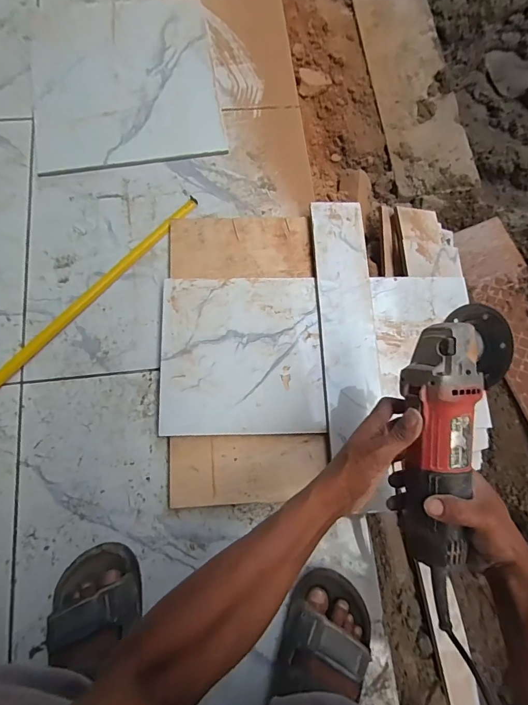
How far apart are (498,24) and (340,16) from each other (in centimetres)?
51.8

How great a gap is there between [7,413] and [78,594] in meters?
0.281

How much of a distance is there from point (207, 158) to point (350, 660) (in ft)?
2.680

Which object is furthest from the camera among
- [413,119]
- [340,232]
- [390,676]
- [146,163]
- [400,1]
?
[400,1]

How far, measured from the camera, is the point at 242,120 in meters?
0.757

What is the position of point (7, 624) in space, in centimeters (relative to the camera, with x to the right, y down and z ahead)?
(-34.3, 36.4, 51.3)

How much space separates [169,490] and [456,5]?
57.92 inches

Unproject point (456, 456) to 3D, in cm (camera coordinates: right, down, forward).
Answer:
(18.8, 10.1, 37.4)

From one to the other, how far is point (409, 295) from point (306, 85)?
0.572 meters

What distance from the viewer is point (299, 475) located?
56.4 centimetres

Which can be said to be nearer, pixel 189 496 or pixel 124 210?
pixel 189 496

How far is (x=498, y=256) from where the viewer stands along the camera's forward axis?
79.2 centimetres

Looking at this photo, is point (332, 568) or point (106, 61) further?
point (106, 61)

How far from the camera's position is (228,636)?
0.311m

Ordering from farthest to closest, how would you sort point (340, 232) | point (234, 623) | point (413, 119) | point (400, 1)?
point (400, 1) > point (413, 119) > point (340, 232) > point (234, 623)

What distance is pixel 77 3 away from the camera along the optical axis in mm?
828

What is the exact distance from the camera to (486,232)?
0.830 m

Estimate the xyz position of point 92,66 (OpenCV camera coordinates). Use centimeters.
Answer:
(-33.5, -56.0, 77.2)

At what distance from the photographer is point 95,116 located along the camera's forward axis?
0.734 meters

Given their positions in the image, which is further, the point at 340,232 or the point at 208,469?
the point at 340,232

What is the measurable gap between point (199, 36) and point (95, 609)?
1.021 m

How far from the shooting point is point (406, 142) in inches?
36.84

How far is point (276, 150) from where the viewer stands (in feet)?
2.441
